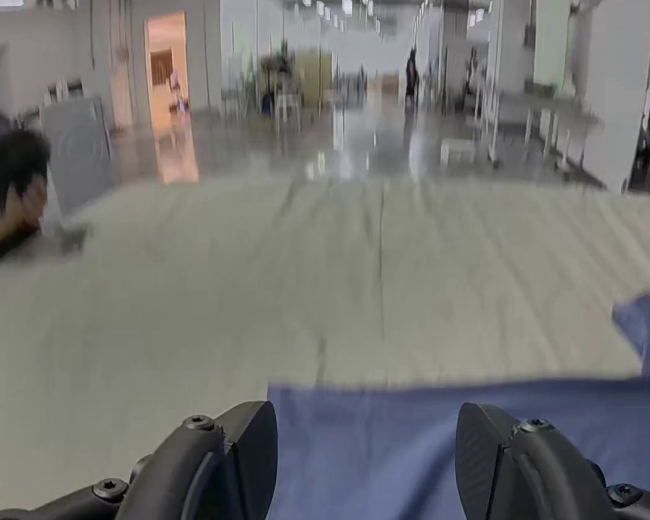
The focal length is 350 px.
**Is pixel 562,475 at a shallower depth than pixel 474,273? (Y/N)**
Y

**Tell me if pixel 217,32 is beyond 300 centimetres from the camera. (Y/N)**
Y

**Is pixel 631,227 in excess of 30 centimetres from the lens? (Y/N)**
Y

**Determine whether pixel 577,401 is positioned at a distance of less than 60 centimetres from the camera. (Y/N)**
Y

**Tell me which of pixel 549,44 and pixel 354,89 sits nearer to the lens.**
pixel 549,44

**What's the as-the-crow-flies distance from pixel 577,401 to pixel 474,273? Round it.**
roughly 27 centimetres

